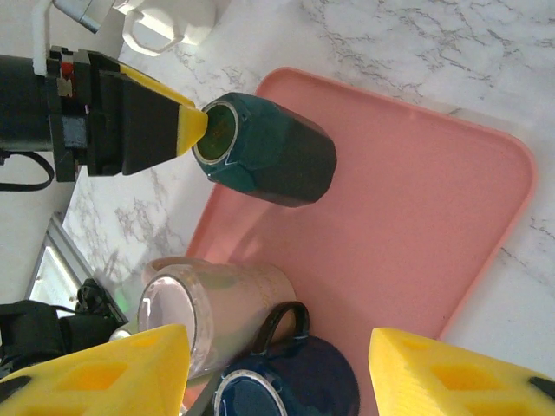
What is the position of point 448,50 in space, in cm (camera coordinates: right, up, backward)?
(13.5, 12.6, -26.7)

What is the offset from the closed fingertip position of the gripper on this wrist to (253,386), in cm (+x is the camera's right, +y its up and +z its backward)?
(-1.7, -8.6, -14.3)

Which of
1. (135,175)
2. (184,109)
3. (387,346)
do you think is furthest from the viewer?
(135,175)

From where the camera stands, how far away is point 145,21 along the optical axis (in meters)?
0.392

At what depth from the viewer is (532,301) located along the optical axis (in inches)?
8.62

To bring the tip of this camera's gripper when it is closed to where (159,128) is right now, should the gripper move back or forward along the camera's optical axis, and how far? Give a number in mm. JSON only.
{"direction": "forward", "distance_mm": 124}

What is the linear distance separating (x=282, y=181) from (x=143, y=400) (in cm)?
21.3

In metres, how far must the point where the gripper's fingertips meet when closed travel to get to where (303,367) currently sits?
0.177

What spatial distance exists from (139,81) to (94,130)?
70 mm

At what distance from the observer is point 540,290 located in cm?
21.7

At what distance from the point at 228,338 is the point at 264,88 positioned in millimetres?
254

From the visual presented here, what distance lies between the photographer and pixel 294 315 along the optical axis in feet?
0.987

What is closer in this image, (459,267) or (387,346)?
(387,346)

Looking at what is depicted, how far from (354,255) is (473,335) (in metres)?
0.103

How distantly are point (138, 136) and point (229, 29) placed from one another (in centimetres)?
28.1

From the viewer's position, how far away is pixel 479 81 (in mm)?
252

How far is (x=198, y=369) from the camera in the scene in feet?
0.786

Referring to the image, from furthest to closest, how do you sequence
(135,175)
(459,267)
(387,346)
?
(135,175) → (459,267) → (387,346)

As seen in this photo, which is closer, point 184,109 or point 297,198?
point 184,109

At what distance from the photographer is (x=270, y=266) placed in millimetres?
337

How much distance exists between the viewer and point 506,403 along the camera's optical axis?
2.24 inches

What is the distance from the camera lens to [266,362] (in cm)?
24.2

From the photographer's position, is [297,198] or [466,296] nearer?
[466,296]

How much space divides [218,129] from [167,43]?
0.248 metres

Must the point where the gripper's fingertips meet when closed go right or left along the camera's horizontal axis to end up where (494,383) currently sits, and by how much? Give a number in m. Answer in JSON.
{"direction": "right", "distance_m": 0.040}

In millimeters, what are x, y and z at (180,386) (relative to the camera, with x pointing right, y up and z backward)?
(-25, -45, -87)

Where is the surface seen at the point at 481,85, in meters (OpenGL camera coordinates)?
(0.151, 0.093, -0.250)
